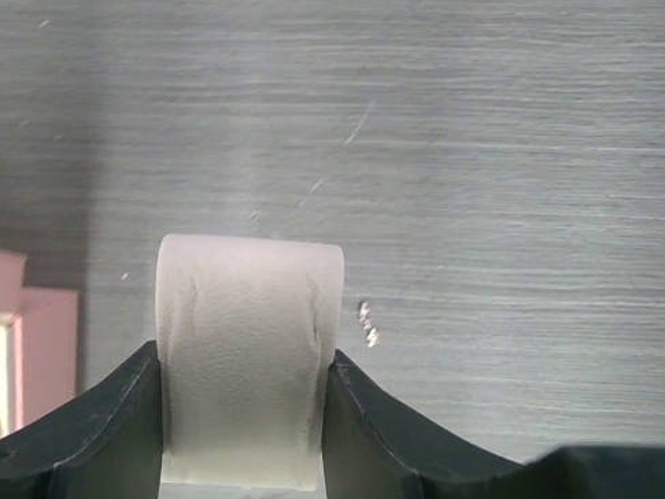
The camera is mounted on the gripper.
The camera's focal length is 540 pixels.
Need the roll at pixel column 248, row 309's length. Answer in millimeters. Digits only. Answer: 62
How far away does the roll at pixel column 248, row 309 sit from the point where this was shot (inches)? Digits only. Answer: 4.9
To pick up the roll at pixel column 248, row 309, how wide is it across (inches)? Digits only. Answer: 1.5
